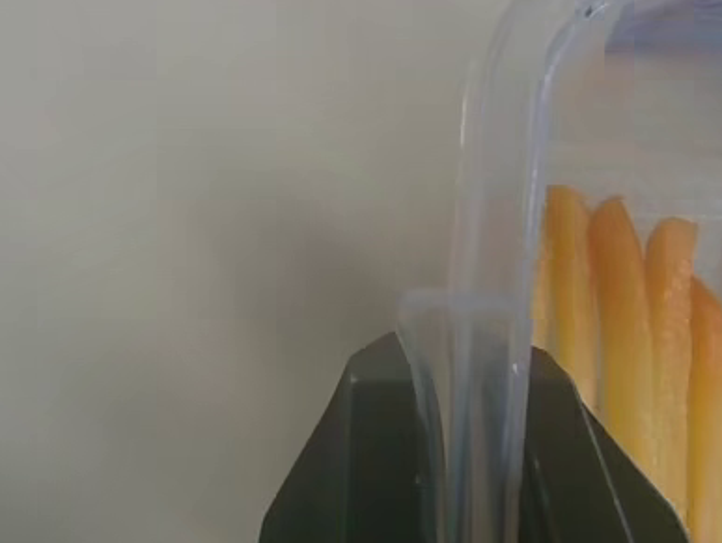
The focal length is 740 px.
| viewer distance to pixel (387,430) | 2.8 inches |
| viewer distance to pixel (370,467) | 2.7 inches |
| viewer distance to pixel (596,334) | 4.0 inches |
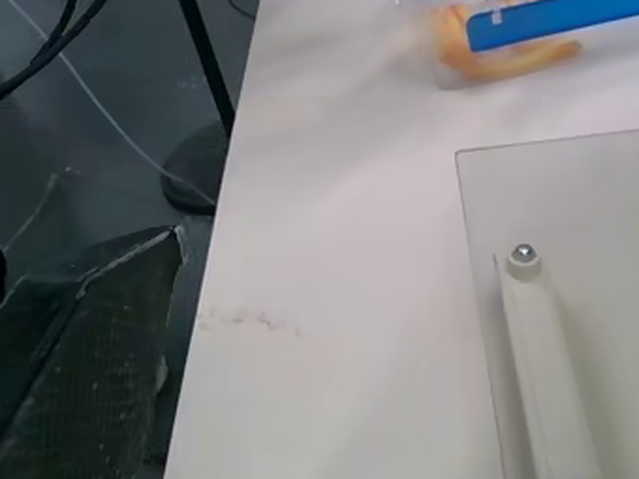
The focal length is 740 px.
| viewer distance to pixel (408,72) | 18.7 inches |
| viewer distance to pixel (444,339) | 11.9 inches |
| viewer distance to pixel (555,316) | 10.8 inches |
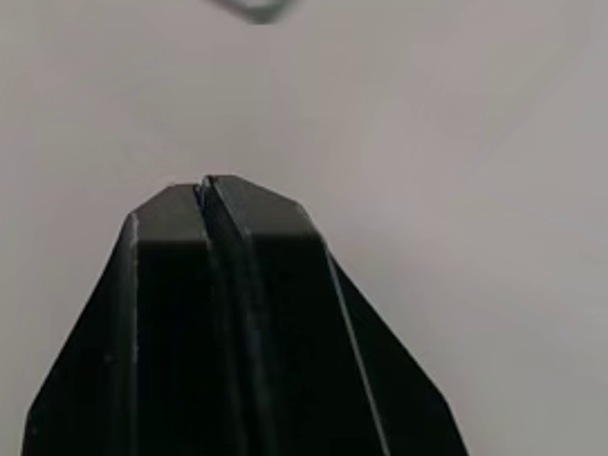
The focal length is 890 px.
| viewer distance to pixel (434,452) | 2.6 inches |
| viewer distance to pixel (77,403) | 2.5 inches |
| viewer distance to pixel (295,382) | 2.5 inches |
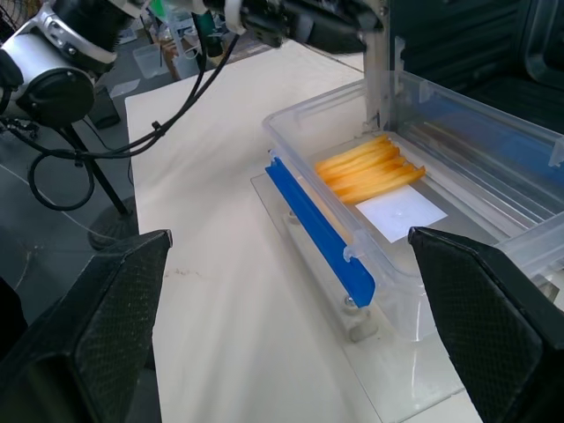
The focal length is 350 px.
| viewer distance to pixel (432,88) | 12.2 inches |
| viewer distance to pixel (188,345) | 10.2 inches |
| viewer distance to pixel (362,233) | 7.4 inches |
